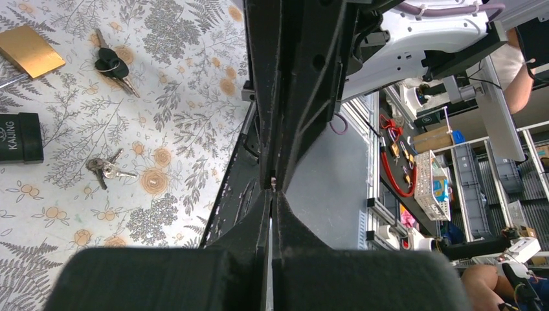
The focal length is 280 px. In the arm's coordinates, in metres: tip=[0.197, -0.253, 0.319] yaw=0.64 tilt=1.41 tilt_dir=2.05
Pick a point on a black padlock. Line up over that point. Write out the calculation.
Black padlock: at (21, 150)
Going straight down, the gripper lands at: (102, 252)
Error right in the image ~ -0.111 m
Error up in the image ~ 0.091 m
Image right, in the arm's axes = (cos(yaw), sin(yaw)) = (cos(0.64), sin(0.64)) = (0.802, 0.597)
Image up, in the arm's axes = (-sin(yaw), cos(yaw)) = (-0.597, 0.802)
Move = error right * image right + error up * image up = -0.111 * (0.802, 0.597) + 0.091 * (-0.597, 0.802) = (-0.143, 0.007) m
Goal = tip + move = (0.197, -0.253) + (-0.143, 0.007) = (0.054, -0.246) m
Distance to move = sqrt((-0.143)**2 + 0.007**2) = 0.143 m
Already lined up (within 0.02 m)? 0.143 >= 0.02, so no
